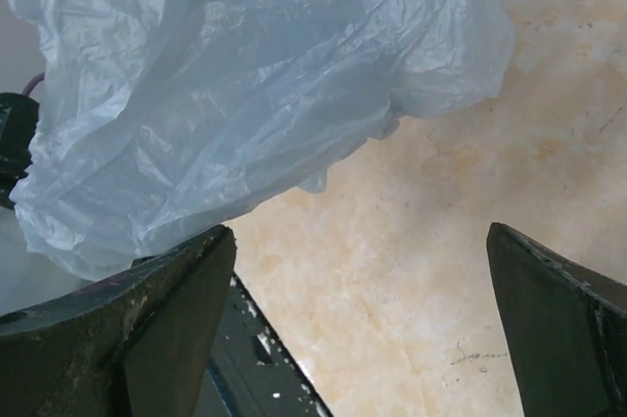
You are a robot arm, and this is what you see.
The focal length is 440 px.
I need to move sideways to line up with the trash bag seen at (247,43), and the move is 34 millimeters to the left.
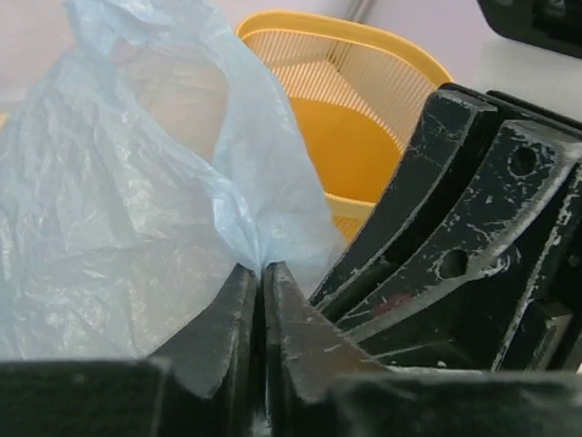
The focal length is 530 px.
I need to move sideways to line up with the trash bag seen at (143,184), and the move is 41 millimeters to the left.
